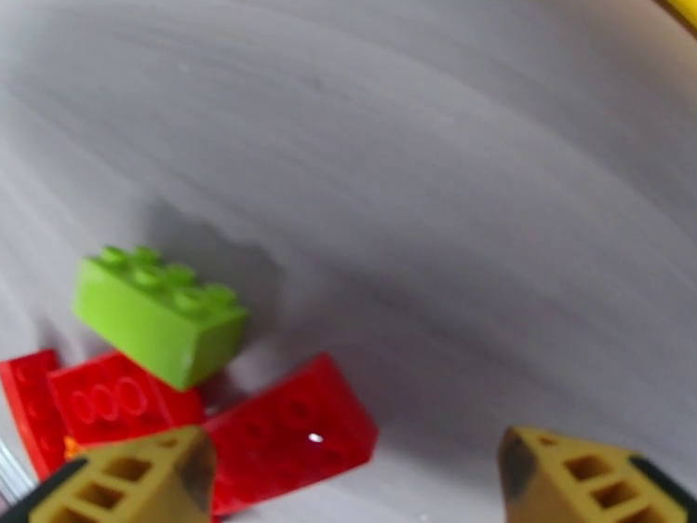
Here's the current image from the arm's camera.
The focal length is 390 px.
[request] Does the extended centerline of the gripper come within 4 centimetres of the light green brick at column 161, row 313?
a) Yes
b) No
[reply] b)
[request] Does the extended centerline of the gripper come within 4 centimetres of the red brick at column 287, row 434?
a) Yes
b) No
[reply] a)
[request] Does the TCP fall short of the red brick at column 287, row 434 after 2 centimetres along its heading?
a) Yes
b) No
[reply] b)
[request] How far in front of the tool tip does the light green brick at column 161, row 313 sit along the tool axis, ignoring sideways offset?
a) 11.4 centimetres
b) 1.5 centimetres
c) 5.8 centimetres
d) 2.9 centimetres
[reply] b)
